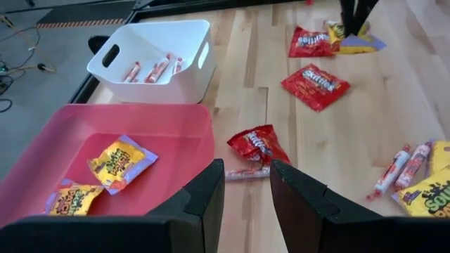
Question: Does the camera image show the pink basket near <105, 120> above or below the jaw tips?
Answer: Above.

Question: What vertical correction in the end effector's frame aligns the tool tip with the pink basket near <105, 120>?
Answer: 5.7 cm down.

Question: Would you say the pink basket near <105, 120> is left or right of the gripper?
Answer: Left.

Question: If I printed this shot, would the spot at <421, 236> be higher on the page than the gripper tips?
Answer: No.

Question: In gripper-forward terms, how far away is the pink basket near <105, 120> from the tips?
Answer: 25.0 cm.

